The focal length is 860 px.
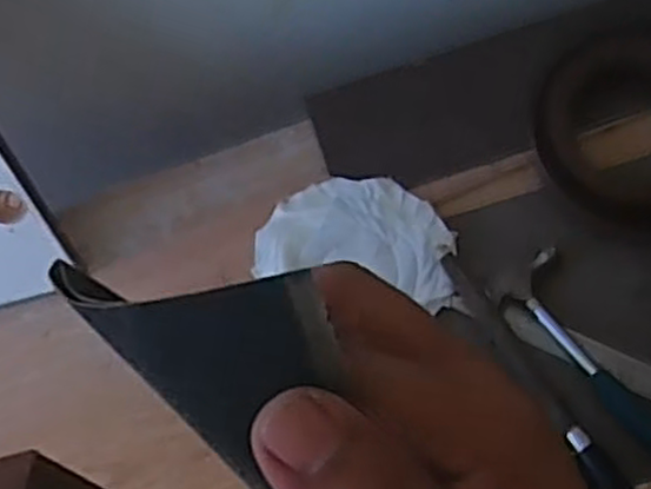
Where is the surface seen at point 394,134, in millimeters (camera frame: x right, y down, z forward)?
(71, -109, 861)

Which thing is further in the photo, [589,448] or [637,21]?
[637,21]

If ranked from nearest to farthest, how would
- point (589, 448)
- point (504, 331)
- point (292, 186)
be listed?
1. point (589, 448)
2. point (504, 331)
3. point (292, 186)

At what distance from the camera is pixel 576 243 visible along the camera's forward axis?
2.518 feet

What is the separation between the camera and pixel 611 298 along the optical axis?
0.742 m

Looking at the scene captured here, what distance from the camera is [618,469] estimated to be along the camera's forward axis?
2.158 ft

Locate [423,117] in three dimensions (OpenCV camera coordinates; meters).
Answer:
(0.099, -0.128, 0.863)

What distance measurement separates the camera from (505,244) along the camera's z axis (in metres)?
0.780

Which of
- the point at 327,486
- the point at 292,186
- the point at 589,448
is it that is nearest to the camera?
the point at 327,486

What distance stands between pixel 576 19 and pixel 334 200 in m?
0.339

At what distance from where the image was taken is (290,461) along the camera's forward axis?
7.27 inches

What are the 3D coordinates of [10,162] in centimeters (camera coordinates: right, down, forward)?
(-25.1, -6.6, 76.4)

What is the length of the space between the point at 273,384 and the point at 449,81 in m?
0.720

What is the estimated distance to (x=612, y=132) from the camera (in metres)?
0.782

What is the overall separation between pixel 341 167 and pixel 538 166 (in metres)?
0.192

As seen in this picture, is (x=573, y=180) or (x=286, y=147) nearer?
(x=573, y=180)

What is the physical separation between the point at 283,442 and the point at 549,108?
0.667 meters

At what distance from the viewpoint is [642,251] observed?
747 millimetres

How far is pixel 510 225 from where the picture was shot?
78.2cm

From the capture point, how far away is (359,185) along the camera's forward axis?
0.814 m

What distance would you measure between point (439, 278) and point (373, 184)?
115 millimetres

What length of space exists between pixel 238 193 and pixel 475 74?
0.262 metres
